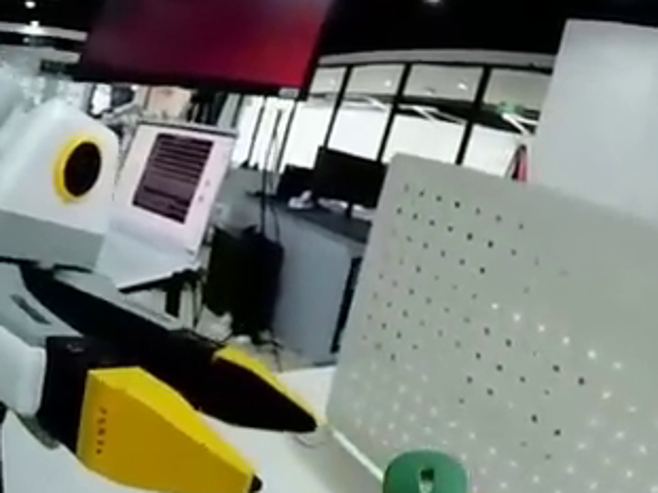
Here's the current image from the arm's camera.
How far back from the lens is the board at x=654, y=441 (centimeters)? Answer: 24.9cm from the camera.
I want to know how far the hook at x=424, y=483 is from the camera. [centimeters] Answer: Roughly 11.2cm.
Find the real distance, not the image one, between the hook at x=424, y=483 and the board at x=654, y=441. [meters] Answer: About 0.269m apart.
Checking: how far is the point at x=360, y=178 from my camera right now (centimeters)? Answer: Close to 293.4cm.
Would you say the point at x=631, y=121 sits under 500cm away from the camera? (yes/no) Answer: Yes.
